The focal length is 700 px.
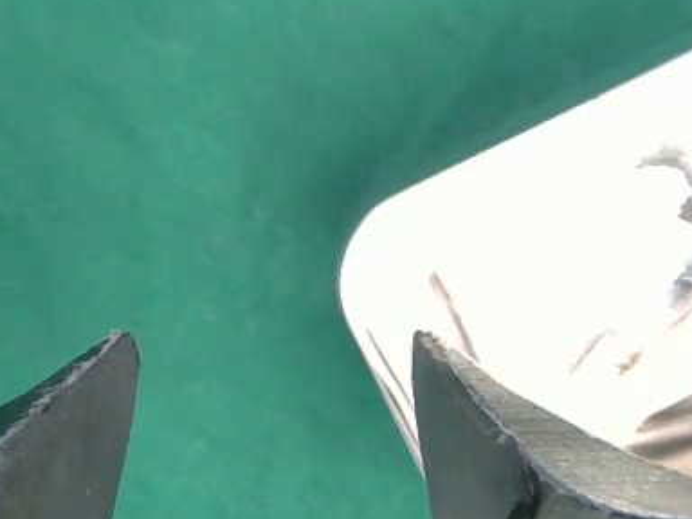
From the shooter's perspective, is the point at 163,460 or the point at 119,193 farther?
the point at 163,460

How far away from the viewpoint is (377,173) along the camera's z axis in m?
0.32

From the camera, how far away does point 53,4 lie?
282mm

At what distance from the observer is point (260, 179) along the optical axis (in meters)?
0.31

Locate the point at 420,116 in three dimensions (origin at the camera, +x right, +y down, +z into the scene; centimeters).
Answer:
(3.3, -6.4, 31.3)

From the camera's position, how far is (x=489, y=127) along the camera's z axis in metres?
0.32

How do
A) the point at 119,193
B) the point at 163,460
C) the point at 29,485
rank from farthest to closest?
1. the point at 163,460
2. the point at 119,193
3. the point at 29,485

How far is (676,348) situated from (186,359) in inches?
8.51

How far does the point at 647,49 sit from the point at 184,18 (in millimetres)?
209

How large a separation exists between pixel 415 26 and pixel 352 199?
8.1 cm

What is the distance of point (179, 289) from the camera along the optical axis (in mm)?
314

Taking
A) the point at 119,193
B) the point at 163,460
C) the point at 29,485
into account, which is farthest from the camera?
the point at 163,460

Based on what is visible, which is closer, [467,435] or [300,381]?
[467,435]

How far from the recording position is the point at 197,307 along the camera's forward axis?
31.7cm

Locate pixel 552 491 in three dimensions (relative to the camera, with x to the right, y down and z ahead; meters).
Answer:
(0.021, 0.023, 0.072)

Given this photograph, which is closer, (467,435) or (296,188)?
(467,435)

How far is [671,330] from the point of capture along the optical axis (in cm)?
30.9

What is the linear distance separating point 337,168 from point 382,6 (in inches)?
2.87

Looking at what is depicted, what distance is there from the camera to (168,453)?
33.0 cm

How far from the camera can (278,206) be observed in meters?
0.31

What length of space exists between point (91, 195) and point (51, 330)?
0.210 ft

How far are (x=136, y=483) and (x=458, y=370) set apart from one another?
0.844 feet

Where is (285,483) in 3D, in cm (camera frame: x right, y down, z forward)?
(-2.9, 10.7, 34.1)
